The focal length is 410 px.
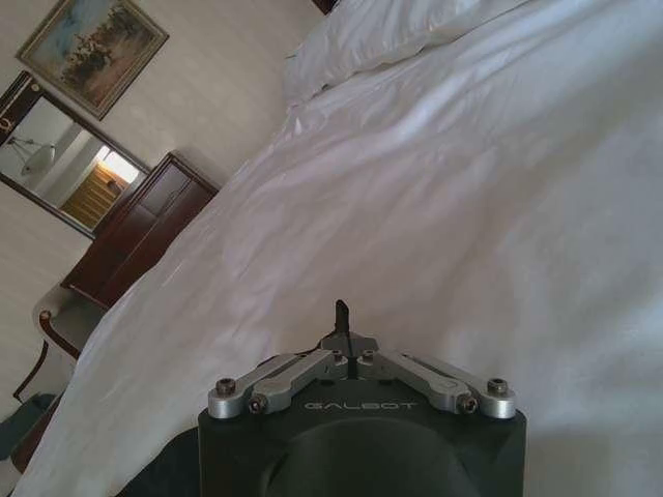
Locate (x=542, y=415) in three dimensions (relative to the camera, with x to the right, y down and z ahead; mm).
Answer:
(73, 56, 138)

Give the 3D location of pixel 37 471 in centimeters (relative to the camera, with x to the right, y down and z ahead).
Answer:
(-49.1, 37.3, 68.8)

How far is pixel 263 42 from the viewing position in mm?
3051

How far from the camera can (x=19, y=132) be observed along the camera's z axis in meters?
2.757

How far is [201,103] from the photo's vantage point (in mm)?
3054

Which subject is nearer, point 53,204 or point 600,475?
point 600,475

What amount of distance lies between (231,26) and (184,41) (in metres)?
0.357

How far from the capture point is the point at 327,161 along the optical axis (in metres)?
0.557

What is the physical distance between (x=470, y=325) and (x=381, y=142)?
31.1cm

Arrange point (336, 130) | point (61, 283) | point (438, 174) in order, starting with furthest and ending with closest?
point (61, 283) > point (336, 130) > point (438, 174)

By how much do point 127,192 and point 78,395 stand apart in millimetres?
2544

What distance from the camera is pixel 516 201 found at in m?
0.218

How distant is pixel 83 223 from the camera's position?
300.8cm

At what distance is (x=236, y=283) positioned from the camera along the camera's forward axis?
1.696 ft

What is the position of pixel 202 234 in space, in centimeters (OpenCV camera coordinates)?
(-29.9, -4.3, 97.8)

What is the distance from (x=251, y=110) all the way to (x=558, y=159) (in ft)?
10.532

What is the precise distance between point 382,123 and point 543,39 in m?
0.201

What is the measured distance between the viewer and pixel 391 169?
0.398 metres

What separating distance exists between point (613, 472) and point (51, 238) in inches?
141.75

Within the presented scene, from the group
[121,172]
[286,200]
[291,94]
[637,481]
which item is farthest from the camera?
[121,172]

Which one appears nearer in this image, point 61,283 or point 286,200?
point 286,200

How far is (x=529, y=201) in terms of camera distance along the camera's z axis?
0.206 meters

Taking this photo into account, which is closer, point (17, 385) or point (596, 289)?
point (596, 289)
